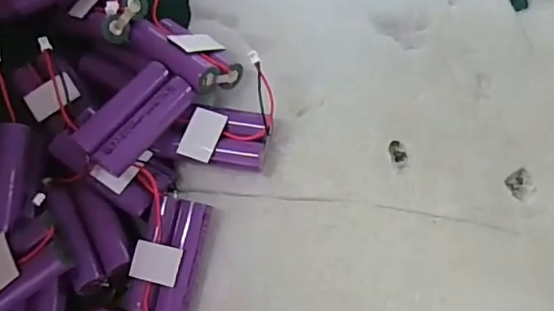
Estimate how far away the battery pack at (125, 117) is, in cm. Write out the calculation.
Edge pixels: (71, 172), (184, 80)
Real size ~ 8.3 cm
Size in pixels = sqrt((184 - 71)**2 + (172 - 80)**2) = 146 px
Focal length ~ 540 px
Distance from the camera = focal length * real size / size in pixels = 540 * 8.3 / 146 = 30.7 cm
